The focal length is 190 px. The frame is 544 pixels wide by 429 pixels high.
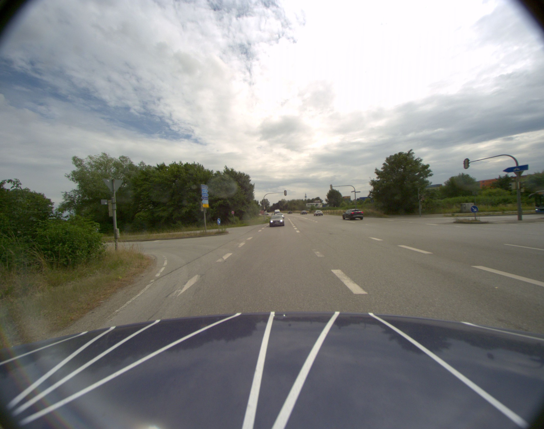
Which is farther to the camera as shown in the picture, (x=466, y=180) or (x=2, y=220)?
(x=466, y=180)

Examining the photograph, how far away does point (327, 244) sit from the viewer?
9.34 meters

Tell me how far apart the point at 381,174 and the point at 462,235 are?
2749 cm

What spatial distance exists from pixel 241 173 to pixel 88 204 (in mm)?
25489

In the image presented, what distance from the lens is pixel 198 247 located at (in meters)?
11.4

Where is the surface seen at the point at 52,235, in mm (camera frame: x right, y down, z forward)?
(-6987, 588, 6067)

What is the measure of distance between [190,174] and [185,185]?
2.01m

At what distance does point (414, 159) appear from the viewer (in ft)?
98.2

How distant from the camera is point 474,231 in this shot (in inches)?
434

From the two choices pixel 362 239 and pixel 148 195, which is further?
pixel 148 195

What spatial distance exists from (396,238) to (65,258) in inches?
527

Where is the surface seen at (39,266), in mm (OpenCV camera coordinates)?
(-6222, 1340, 5082)

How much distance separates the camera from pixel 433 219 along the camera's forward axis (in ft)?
67.9

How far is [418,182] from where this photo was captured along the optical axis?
93.0ft

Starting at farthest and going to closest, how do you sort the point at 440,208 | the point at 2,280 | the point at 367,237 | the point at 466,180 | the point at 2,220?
the point at 466,180, the point at 440,208, the point at 367,237, the point at 2,220, the point at 2,280

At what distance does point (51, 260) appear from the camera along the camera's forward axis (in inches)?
223

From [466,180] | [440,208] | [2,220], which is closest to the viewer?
[2,220]

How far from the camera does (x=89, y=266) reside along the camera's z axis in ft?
20.5

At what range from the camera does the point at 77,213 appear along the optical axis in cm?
3171

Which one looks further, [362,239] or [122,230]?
[122,230]

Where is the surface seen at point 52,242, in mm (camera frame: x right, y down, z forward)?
(-6463, 756, 5607)

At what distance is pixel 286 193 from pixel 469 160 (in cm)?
2425

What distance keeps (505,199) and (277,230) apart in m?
48.4
